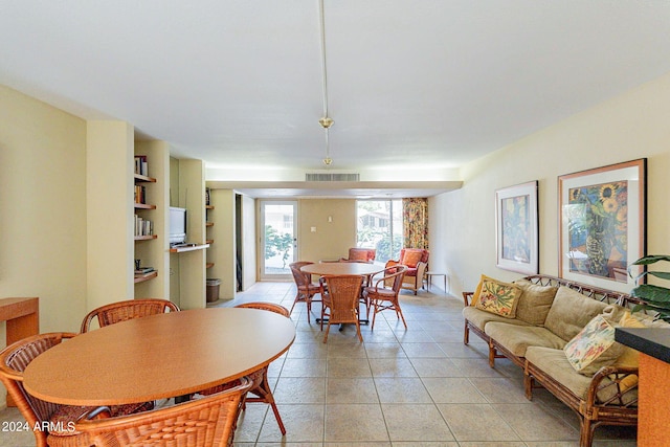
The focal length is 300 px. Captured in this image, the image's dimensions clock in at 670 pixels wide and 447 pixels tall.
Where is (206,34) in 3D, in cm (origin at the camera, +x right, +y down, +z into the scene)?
(-70, -104, 164)

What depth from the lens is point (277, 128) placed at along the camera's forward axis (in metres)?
3.25

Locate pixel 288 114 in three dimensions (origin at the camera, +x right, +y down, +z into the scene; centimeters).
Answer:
(-44, -104, 286)

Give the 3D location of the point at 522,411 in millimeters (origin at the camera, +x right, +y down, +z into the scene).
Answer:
(1404, 1408, 2236)

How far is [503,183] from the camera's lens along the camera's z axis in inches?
163

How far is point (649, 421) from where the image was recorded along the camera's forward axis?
1.07 meters

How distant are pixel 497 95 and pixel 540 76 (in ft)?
1.14

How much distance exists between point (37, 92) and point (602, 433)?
485cm

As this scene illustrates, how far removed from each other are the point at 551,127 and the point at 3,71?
15.6ft

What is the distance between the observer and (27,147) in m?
2.46

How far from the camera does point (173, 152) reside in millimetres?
4344

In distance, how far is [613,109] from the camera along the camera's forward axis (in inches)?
98.7

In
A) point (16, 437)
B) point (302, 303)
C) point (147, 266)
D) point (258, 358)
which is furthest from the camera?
point (302, 303)

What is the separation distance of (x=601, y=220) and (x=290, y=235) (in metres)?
6.13

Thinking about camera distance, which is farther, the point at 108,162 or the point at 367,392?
the point at 108,162

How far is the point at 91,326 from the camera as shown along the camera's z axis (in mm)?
3125

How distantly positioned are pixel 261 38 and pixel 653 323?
306 centimetres

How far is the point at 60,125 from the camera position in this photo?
2.74m

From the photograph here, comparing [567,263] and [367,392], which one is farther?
[567,263]

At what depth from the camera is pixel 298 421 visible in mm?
2135

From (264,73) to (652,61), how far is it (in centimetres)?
254

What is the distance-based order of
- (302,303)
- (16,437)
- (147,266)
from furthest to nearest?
(302,303) → (147,266) → (16,437)
